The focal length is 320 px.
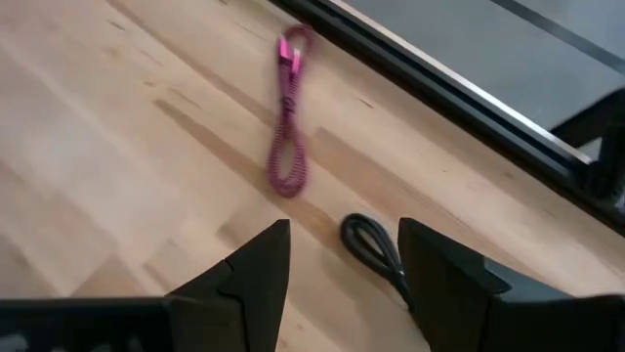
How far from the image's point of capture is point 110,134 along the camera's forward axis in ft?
0.775

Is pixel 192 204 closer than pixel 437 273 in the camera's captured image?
No

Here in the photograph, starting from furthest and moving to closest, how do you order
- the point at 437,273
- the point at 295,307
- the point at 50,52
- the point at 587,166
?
the point at 50,52
the point at 587,166
the point at 295,307
the point at 437,273

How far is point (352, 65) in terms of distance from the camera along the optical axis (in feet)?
0.866

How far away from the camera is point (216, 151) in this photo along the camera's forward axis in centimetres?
23.6

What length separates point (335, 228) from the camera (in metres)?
0.222

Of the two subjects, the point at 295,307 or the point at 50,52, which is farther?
the point at 50,52

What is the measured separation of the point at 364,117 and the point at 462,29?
0.404 feet

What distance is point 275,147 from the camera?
0.237m

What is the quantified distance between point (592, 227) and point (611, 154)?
5.3cm

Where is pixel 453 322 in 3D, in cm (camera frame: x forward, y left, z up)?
(7.2, -3.0, -3.3)

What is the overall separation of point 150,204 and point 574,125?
32.7 centimetres

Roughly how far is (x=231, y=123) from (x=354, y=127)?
9.4 centimetres

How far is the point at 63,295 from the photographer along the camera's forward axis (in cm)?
20.0

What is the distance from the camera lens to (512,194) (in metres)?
0.235

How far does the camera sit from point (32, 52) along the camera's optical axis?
0.255 m

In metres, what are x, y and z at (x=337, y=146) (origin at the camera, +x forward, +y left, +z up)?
(0.241, -0.013, 0.023)
